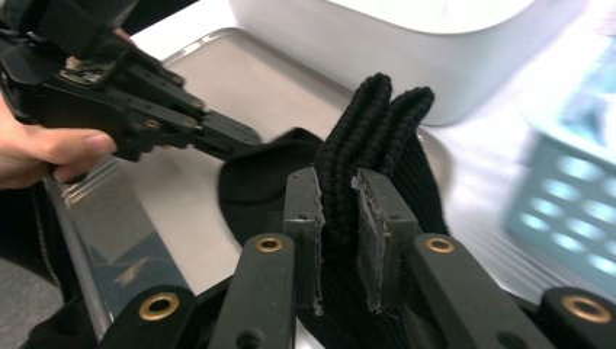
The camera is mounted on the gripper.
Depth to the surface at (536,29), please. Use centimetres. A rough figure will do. 21 cm
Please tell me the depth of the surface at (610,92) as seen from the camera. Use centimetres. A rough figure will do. 19 cm
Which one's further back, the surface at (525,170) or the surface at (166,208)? The surface at (166,208)
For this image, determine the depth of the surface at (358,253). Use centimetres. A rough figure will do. 9 cm
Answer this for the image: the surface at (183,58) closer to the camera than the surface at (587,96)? No
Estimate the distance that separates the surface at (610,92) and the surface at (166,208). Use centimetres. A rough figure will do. 30 cm
